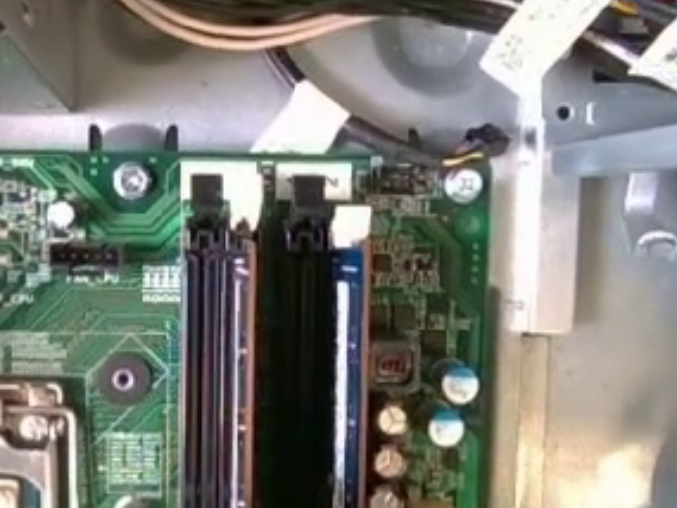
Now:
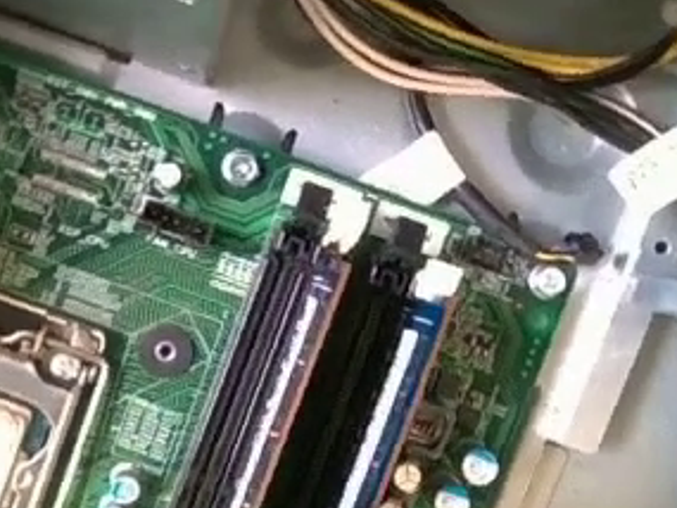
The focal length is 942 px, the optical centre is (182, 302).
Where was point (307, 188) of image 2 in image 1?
[195, 181]
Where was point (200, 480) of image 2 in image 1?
[198, 491]
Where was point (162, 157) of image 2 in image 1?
[53, 198]
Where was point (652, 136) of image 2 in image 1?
[512, 10]
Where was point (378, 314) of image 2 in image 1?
[312, 275]
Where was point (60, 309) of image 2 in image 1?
[10, 375]
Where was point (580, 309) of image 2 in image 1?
[511, 199]
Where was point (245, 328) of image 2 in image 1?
[189, 332]
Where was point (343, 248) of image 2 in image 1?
[251, 225]
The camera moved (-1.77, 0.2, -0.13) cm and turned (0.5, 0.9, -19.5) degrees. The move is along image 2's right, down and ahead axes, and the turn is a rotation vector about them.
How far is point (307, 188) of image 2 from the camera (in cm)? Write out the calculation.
Same point in image 1: (195, 181)
Lens distortion: small
Corrected for the turn = (195, 181) rotated by (-0.5, -0.9, 19.5) degrees = (219, 198)
Parallax in x = 219 − 307 = -88 px
Pixels from centre = 219 − 182 = 37 px
Depth = (focal length × move right − pixels from centre × move ahead) / parallax = (942 × (-1.77) − 37 × (-0.13)) / (-88) = (-1667.34 − (-4.81)) / (-88) = -1662.53 / (-88) = 18.9 cm
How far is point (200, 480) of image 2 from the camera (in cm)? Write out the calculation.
Same point in image 1: (198, 491)
Lens distortion: small
Corrected for the turn = (198, 491) rotated by (-0.5, -0.9, 19.5) degrees = (118, 491)
Parallax in x = 118 − 200 = -82 px
Pixels from centre = 118 − 182 = -64 px
Depth = (focal length × move right − pixels from centre × move ahead) / parallax = (942 × (-1.77) − (-64) × (-0.13)) / (-82) = (-1667.34 − 8.32) / (-82) = -1675.66 / (-82) = 20.4 cm
